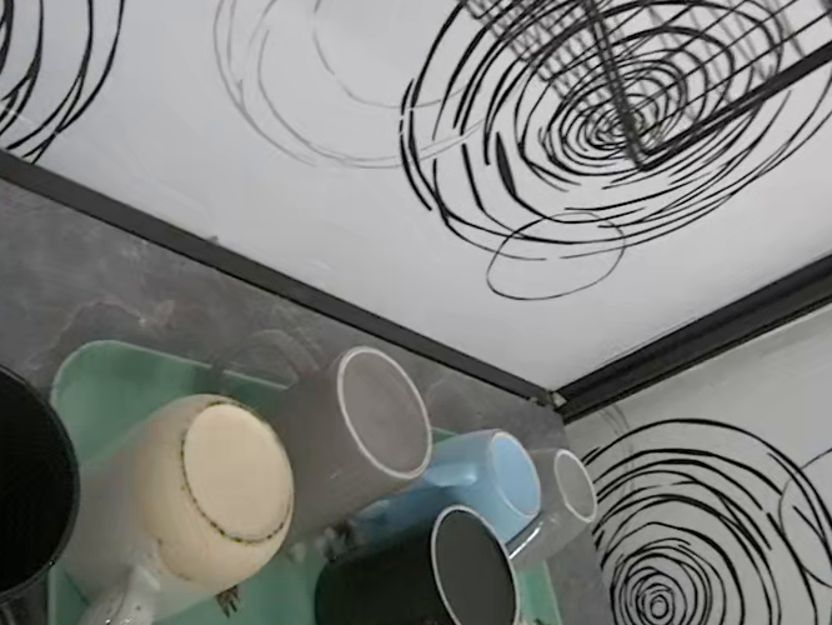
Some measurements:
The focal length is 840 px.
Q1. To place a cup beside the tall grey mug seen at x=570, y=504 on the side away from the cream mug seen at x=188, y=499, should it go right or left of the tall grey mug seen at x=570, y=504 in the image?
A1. right

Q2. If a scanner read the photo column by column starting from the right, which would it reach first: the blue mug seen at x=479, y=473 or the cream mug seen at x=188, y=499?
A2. the blue mug

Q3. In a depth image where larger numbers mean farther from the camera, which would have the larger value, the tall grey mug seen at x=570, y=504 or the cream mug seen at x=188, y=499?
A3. the tall grey mug

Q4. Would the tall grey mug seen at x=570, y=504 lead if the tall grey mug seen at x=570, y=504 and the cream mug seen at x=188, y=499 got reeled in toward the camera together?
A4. no

